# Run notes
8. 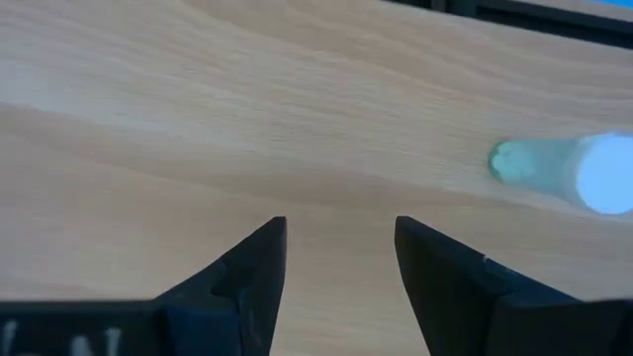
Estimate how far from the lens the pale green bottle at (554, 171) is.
approx. 4.6 inches

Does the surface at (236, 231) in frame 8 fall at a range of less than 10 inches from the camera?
yes

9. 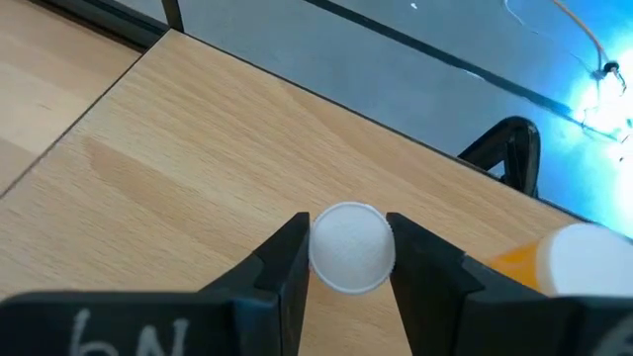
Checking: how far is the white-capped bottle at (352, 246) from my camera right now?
approx. 3.6 inches

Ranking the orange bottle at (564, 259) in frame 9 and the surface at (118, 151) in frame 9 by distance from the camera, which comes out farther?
the surface at (118, 151) in frame 9

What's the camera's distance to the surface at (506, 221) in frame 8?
approx. 6.5 inches

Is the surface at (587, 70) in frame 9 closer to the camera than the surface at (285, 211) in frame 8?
no

